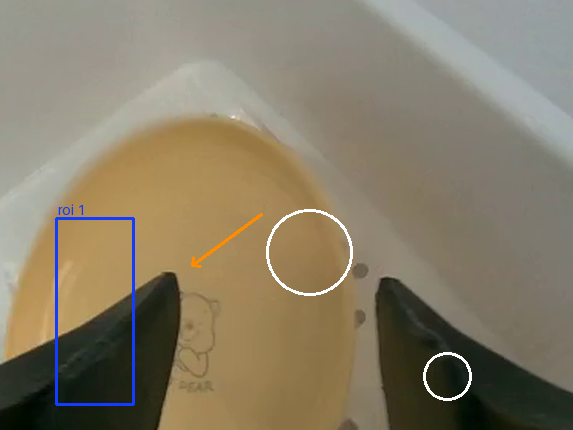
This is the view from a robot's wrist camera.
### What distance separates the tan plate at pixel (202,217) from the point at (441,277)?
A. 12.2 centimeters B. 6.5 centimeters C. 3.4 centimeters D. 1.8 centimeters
A. 12.2 centimeters

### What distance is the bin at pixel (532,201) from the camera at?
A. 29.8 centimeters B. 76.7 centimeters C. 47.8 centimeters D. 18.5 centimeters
D. 18.5 centimeters

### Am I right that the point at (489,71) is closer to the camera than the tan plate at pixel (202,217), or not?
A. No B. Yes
B. Yes

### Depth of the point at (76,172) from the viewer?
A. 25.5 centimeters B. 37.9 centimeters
B. 37.9 centimeters

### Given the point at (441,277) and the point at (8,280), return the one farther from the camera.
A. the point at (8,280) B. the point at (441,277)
A. the point at (8,280)

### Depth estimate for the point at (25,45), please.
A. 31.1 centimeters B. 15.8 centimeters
A. 31.1 centimeters

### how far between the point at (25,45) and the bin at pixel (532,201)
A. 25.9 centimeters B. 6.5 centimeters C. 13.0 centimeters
A. 25.9 centimeters

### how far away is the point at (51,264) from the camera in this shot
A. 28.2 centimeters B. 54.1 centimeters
A. 28.2 centimeters

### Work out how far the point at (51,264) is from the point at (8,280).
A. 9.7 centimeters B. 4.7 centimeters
A. 9.7 centimeters

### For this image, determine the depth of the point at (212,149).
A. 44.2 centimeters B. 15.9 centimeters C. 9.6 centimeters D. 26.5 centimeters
D. 26.5 centimeters

